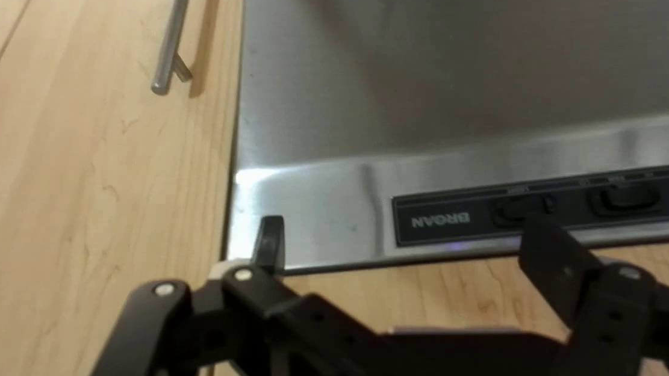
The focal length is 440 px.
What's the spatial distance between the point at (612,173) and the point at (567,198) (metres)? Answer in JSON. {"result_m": 0.027}
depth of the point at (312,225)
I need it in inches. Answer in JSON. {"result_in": 9.8}
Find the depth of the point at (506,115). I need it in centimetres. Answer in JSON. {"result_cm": 24.1}
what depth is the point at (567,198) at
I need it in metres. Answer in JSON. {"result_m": 0.228}
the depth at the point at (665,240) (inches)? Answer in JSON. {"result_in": 8.3}
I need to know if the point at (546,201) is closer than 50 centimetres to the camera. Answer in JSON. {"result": true}
